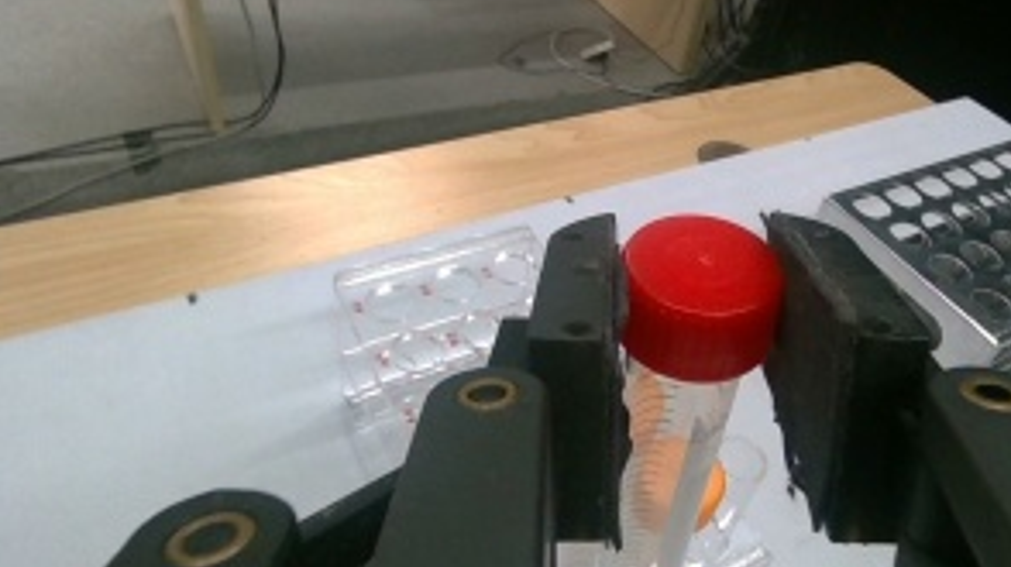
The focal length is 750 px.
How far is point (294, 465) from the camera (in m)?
0.283
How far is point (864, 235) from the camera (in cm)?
33.8
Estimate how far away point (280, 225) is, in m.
0.407
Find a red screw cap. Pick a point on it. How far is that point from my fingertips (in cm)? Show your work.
Where the fingertips would meet: pixel (683, 310), depth ≈ 11.2 cm
Red screw cap: pixel (734, 283), depth ≈ 9.7 cm
Ahead = object depth − fingertip depth = 9.7 − 11.2 = -1.5 cm
Right of the fingertips ≈ 0.5 cm
Down from the fingertips ≈ -0.4 cm
Total distance = √(ahead² + right² + down²) = √((-1.5)² + 0.5² + (-0.4)²) = 1.6 cm
